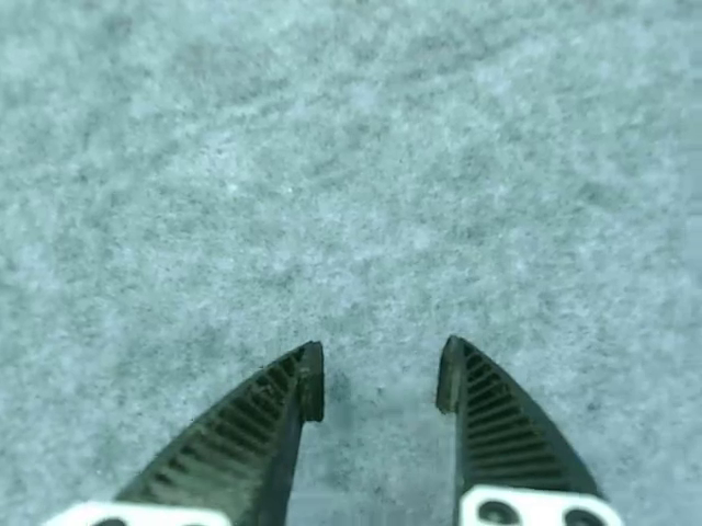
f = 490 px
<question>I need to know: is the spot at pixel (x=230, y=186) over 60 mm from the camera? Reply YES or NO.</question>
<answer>YES</answer>
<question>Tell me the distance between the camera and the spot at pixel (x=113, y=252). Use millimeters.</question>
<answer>roughly 135 mm</answer>
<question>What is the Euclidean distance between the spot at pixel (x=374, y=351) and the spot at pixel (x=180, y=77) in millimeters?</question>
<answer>roughly 89 mm</answer>
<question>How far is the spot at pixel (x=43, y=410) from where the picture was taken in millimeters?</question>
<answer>roughly 137 mm</answer>
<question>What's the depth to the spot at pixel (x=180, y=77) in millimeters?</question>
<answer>roughly 132 mm</answer>
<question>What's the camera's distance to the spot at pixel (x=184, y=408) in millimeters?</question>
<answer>roughly 135 mm</answer>
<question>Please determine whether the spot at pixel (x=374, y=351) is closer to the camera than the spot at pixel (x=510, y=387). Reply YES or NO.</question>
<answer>NO</answer>
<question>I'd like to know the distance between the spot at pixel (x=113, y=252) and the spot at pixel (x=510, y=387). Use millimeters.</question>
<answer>roughly 107 mm</answer>
